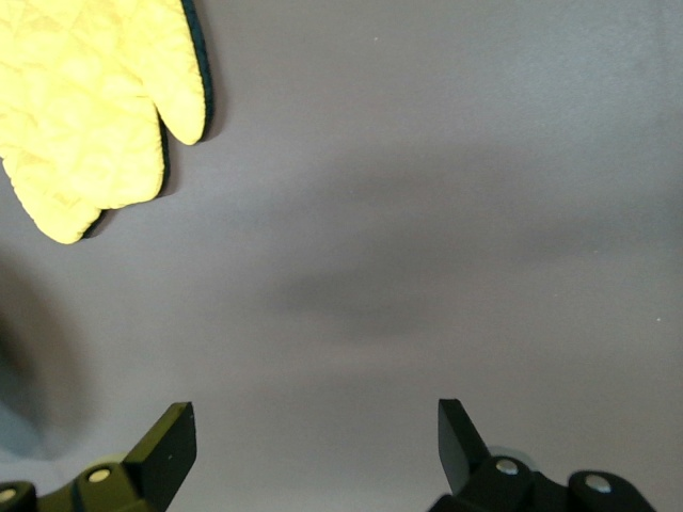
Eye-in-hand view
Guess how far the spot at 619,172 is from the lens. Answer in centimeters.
25.2

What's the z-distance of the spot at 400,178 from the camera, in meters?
0.296

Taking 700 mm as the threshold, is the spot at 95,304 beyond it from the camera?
No

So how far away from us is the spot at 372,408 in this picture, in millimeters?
358

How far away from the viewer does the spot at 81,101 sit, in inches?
13.0

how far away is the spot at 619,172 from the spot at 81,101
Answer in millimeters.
397

